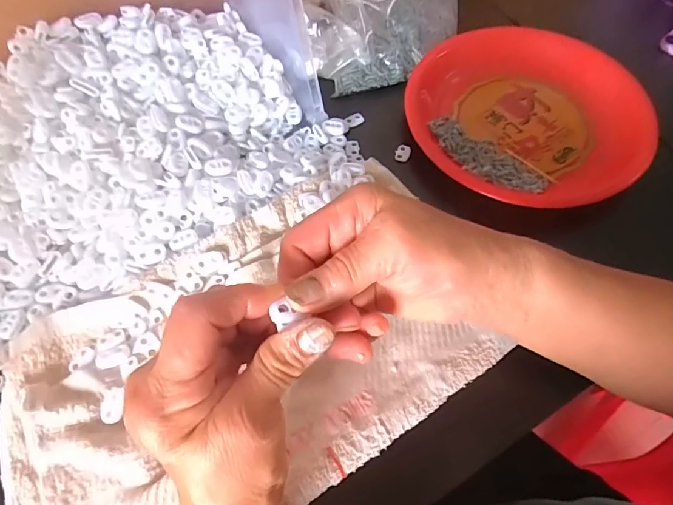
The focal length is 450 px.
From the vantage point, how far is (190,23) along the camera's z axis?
43.4cm

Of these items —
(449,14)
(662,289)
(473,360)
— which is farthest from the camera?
(449,14)

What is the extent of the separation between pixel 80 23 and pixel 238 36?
0.432ft

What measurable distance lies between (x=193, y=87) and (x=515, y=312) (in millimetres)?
330

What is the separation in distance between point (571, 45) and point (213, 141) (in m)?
0.364

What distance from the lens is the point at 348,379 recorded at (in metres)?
0.316

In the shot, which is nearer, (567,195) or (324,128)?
(567,195)

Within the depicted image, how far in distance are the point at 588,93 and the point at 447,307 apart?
322 millimetres

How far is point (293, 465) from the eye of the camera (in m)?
0.289

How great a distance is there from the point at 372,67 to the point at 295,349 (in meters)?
0.342

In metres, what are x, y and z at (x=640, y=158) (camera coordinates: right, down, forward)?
(0.266, -0.082, 0.376)

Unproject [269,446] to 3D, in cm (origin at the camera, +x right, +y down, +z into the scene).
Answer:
(-3.0, 8.7, 20.6)

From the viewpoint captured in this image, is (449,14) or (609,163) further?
(449,14)

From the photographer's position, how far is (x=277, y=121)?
16.96 inches

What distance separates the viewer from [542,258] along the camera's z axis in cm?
24.8

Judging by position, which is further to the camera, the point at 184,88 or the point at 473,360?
the point at 184,88

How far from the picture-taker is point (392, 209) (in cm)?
22.5

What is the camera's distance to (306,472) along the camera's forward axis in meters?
0.283

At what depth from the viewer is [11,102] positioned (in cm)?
38.7

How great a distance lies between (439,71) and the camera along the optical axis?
429 millimetres

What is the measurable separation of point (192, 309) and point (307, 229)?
0.073 meters

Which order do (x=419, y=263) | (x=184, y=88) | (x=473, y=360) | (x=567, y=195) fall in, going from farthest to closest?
(x=184, y=88)
(x=567, y=195)
(x=473, y=360)
(x=419, y=263)

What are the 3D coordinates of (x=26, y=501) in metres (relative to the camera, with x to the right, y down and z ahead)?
(-0.189, 0.153, 0.292)
